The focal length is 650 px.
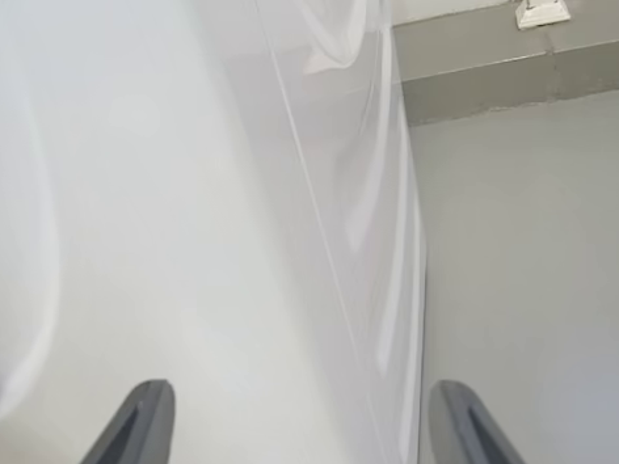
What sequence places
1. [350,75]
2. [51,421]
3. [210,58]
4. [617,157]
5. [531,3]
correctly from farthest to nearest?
1. [531,3]
2. [617,157]
3. [350,75]
4. [51,421]
5. [210,58]

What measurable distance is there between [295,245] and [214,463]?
12.8 cm

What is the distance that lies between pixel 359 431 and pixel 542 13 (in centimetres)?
74.1

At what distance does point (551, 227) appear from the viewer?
2.174 ft

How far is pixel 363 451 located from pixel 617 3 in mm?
819

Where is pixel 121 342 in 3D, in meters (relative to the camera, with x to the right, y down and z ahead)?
(-0.075, 0.045, 0.252)

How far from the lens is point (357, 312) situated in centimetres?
30.9

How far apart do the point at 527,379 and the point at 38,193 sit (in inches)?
16.61

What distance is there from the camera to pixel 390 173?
45.0 cm

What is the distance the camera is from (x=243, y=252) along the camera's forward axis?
214 millimetres

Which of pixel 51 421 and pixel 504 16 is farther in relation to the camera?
pixel 504 16

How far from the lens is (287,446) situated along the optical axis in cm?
27.4

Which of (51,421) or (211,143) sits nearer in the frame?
(211,143)

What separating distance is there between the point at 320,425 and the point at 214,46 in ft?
0.52

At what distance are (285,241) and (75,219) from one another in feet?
0.24

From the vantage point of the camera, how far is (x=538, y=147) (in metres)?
0.79

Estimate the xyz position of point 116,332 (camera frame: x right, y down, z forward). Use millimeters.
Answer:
(-76, 40, 249)

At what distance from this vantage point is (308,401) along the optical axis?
254 millimetres

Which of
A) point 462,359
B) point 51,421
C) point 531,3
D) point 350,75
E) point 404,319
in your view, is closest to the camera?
point 51,421

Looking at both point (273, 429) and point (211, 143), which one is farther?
point (273, 429)

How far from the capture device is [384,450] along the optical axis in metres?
0.34

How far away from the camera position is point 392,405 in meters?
0.38

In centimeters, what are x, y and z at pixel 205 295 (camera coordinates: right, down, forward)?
(-3.7, 2.4, 22.9)
